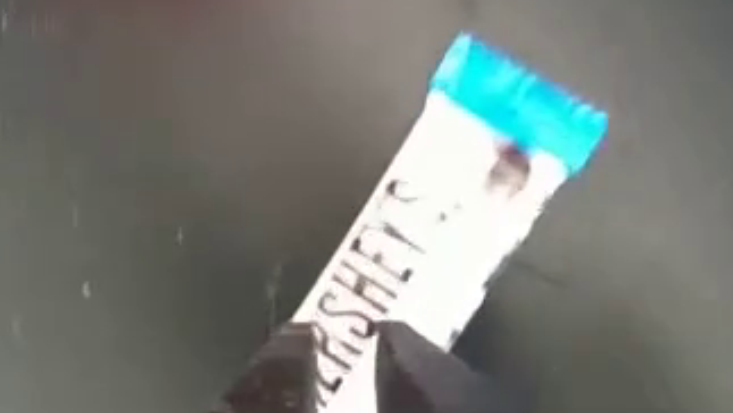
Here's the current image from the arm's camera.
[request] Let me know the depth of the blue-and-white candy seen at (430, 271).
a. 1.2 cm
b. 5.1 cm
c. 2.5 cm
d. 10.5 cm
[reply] d
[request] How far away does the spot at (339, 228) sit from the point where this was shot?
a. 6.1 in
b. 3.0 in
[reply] a
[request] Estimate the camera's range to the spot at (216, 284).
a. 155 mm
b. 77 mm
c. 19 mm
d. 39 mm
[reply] a
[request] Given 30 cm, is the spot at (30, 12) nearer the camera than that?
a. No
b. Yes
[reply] b
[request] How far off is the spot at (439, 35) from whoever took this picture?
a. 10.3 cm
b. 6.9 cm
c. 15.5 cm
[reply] c
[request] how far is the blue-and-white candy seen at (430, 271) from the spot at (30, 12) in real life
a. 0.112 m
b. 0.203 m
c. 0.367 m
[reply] a
